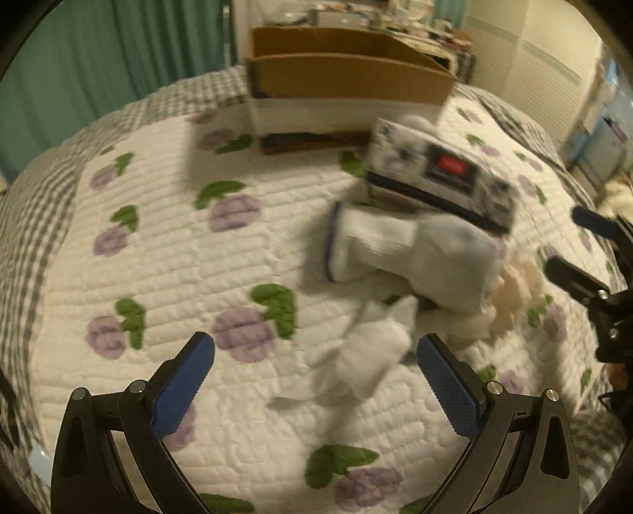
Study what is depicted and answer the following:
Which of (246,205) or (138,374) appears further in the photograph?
(246,205)

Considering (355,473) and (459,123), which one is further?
(459,123)

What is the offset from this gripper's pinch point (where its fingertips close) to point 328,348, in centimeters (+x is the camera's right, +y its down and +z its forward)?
(1.0, 2.1, 2.9)

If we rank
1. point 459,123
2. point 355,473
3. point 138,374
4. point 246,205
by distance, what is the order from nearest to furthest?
1. point 355,473
2. point 138,374
3. point 246,205
4. point 459,123

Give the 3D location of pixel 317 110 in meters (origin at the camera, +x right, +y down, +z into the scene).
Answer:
(0.004, -0.143, 0.193)

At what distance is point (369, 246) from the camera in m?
0.150

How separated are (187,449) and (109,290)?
0.151m

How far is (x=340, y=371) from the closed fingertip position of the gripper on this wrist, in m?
0.029

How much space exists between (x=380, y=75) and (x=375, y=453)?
0.299m

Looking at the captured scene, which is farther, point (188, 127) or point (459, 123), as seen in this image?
point (459, 123)

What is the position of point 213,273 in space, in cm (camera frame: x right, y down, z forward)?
(-8.0, 0.5, 18.2)

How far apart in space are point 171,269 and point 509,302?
26.9cm

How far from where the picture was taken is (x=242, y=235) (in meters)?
0.198

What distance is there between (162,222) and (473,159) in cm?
26.5

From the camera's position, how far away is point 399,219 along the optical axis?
155mm

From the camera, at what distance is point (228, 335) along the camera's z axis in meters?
0.164

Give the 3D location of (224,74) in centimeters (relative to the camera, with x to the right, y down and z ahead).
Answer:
(-17.3, -37.2, 34.3)

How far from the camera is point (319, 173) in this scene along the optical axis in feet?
0.758

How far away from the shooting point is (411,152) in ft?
0.455

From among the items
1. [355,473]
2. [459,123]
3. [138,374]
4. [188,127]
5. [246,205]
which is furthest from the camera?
[459,123]

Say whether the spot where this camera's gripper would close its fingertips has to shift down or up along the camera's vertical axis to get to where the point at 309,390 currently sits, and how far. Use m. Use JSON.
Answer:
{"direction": "down", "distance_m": 0.046}

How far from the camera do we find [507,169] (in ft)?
0.841

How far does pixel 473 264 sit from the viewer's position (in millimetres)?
117

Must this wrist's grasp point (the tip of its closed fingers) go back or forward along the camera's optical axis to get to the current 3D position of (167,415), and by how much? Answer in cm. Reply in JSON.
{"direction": "back", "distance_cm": 7.1}

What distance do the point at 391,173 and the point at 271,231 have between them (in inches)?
4.22

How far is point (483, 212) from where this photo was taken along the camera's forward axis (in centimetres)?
13.3

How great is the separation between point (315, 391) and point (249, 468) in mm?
74
